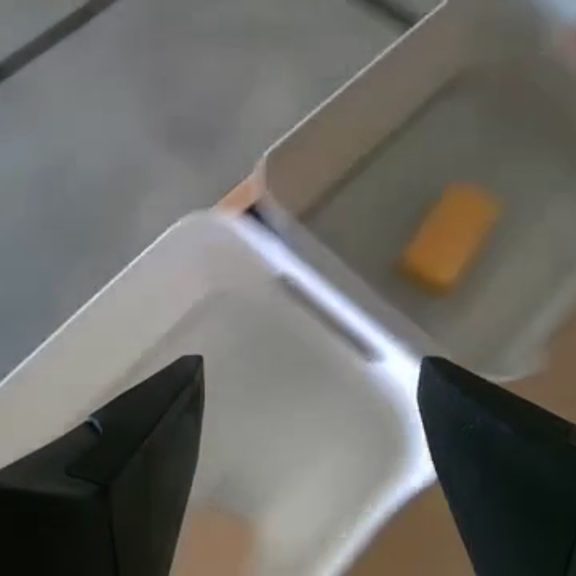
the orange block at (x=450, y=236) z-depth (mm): 280
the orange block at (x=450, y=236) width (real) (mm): 33
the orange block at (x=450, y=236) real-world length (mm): 66
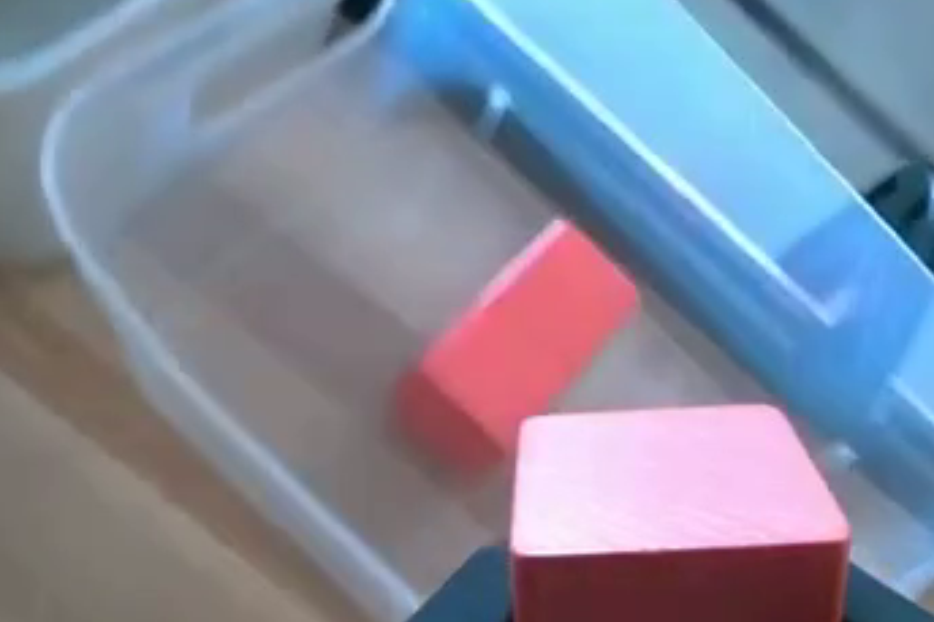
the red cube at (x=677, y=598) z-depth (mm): 78
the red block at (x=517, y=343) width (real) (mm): 30
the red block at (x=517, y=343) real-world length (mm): 69
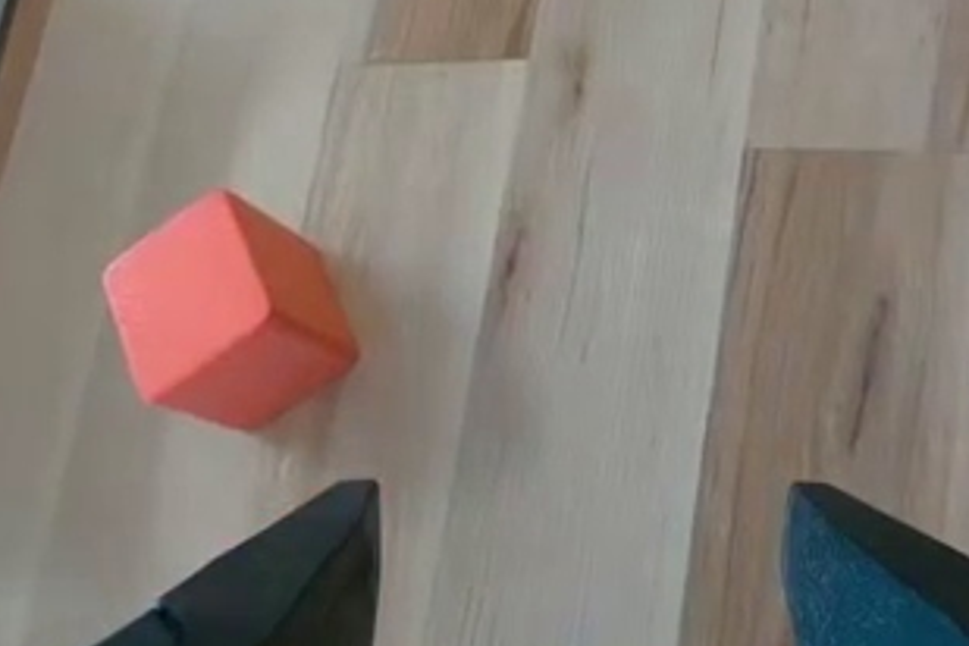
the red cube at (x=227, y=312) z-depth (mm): 174
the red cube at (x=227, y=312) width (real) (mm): 43
